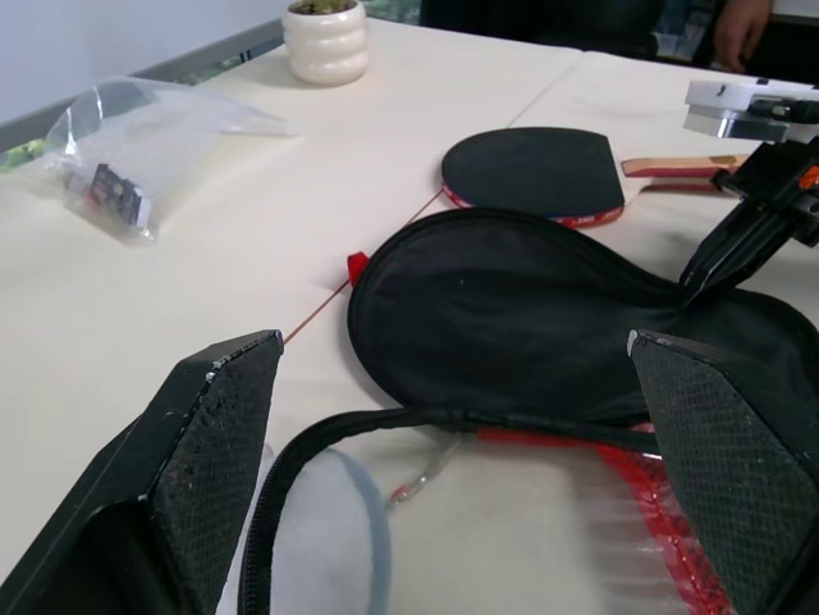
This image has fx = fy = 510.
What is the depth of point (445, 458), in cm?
24.2
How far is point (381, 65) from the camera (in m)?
0.624
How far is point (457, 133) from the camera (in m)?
0.491
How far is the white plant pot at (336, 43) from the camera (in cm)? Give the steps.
Actual size ≈ 9.3 cm
Edge pixels: (284, 43), (367, 43)
Size in the image = 367 − 284 = 83 px
Depth = focal length × actual size / size in the image = 510 × 9.3 / 83 = 57.1 cm
